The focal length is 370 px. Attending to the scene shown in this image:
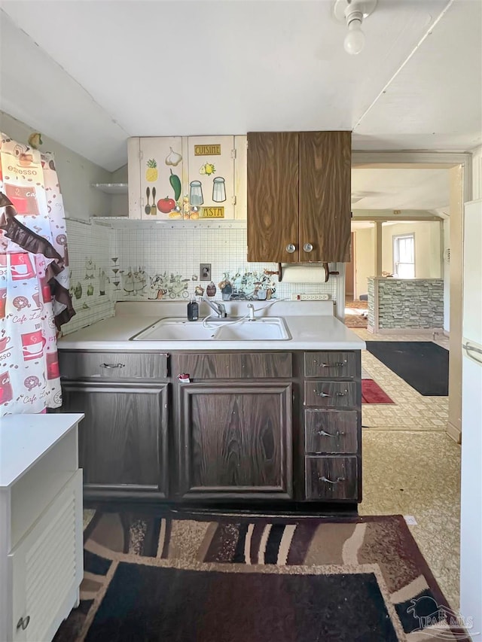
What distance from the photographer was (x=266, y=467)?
71.5 inches

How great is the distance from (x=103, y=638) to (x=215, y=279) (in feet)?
6.24

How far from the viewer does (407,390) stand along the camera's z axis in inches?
145

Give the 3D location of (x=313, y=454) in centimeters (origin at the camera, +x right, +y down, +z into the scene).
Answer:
(36, 66, 181)

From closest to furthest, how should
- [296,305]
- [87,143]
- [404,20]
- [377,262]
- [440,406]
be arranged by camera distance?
[404,20] < [87,143] < [296,305] < [440,406] < [377,262]

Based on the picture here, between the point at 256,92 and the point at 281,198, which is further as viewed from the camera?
the point at 281,198

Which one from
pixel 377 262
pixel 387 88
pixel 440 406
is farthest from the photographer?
pixel 377 262

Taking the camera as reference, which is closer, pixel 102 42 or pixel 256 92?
pixel 102 42

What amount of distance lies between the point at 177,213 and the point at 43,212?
31.0 inches

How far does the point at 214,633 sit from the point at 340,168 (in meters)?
2.21

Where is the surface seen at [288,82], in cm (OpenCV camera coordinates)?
(20, -102, 157)

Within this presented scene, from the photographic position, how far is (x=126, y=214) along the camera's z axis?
260 cm

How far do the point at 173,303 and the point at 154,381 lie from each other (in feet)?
2.80

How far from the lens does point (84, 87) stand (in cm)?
164

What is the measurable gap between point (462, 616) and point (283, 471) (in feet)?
2.71

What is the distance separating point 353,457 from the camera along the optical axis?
180 cm

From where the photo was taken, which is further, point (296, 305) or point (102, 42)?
point (296, 305)

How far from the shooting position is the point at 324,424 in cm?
179

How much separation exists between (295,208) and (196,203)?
1.92 ft

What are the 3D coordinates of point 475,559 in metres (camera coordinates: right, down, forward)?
(0.75, 0.76, 1.17)

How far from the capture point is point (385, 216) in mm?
6426

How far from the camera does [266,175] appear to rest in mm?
2109

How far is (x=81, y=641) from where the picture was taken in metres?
1.22
